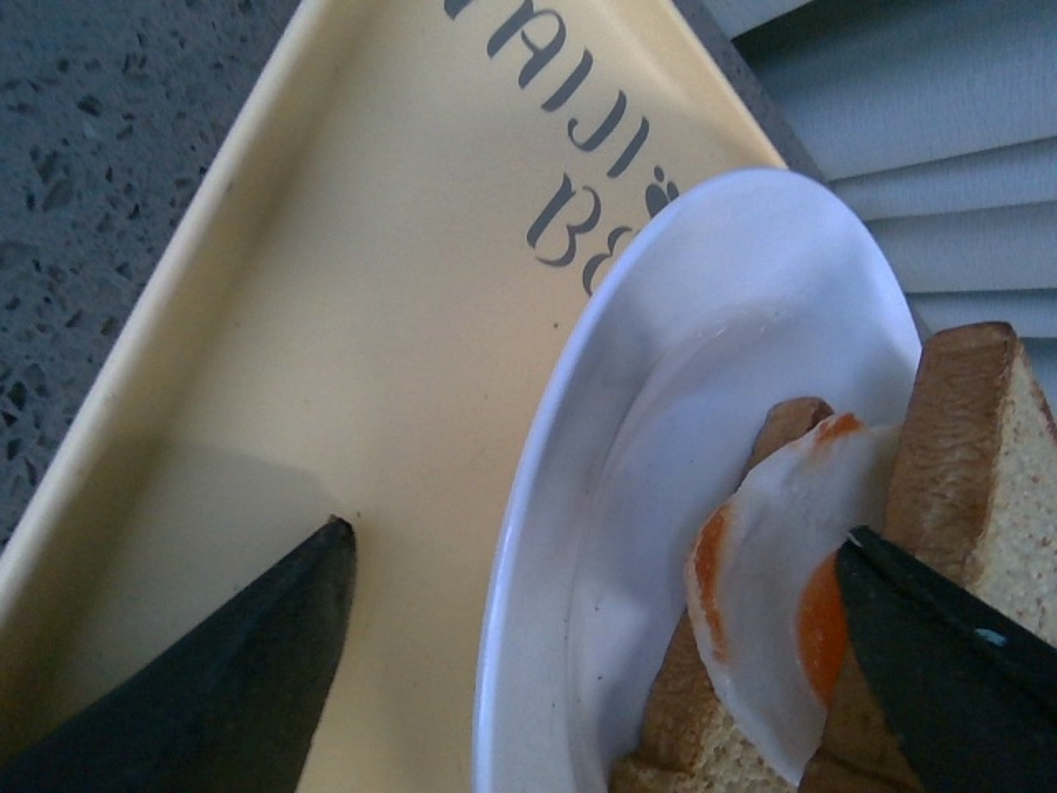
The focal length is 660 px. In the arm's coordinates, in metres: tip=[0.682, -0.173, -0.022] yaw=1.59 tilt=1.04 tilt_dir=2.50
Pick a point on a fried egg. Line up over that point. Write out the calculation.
Fried egg: pixel (765, 610)
Where the gripper would land: (453, 544)
Error right in the image: about 0.056 m
Error up in the image: about -0.012 m
Image right, in the arm's axes = (cos(yaw), sin(yaw)) = (cos(1.59), sin(1.59)) = (-0.019, 1.000)
Image up, in the arm's axes = (-sin(yaw), cos(yaw)) = (-1.000, -0.019)
Move = error right * image right + error up * image up = 0.056 * (-0.019, 1.000) + (-0.012) * (-1.000, -0.019) = (0.011, 0.056) m
Goal = tip + move = (0.682, -0.173) + (0.011, 0.056) = (0.693, -0.117) m
Distance to move = sqrt(0.011^2 + 0.056^2) = 0.057 m
Lined up before the move (within 0.02 m)? 0.057 >= 0.02, so no
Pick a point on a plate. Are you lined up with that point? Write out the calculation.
Plate: pixel (753, 298)
Where the gripper would land: (453, 544)
Error right in the image: about 0.067 m
Error up in the image: about 0.062 m
Image right, in the arm's axes = (cos(yaw), sin(yaw)) = (cos(1.59), sin(1.59)) = (-0.019, 1.000)
Image up, in the arm's axes = (-sin(yaw), cos(yaw)) = (-1.000, -0.019)
Move = error right * image right + error up * image up = 0.067 * (-0.019, 1.000) + 0.062 * (-1.000, -0.019) = (-0.063, 0.066) m
Goal = tip + move = (0.682, -0.173) + (-0.063, 0.066) = (0.619, -0.107) m
Distance to move = sqrt((-0.063)^2 + 0.066^2) = 0.091 m
Lined up (within 0.02 m)? 0.091 >= 0.02, so no
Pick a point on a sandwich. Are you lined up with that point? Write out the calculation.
Sandwich: pixel (963, 478)
Where the gripper would land: (453, 544)
Error right in the image: about 0.075 m
Error up in the image: about 0.016 m
Image right, in the arm's axes = (cos(yaw), sin(yaw)) = (cos(1.59), sin(1.59)) = (-0.019, 1.000)
Image up, in the arm's axes = (-sin(yaw), cos(yaw)) = (-1.000, -0.019)
Move = error right * image right + error up * image up = 0.075 * (-0.019, 1.000) + 0.016 * (-1.000, -0.019) = (-0.017, 0.075) m
Goal = tip + move = (0.682, -0.173) + (-0.017, 0.075) = (0.665, -0.098) m
Distance to move = sqrt((-0.017)^2 + 0.075^2) = 0.077 m
Lined up (within 0.02 m)? 0.077 >= 0.02, so no
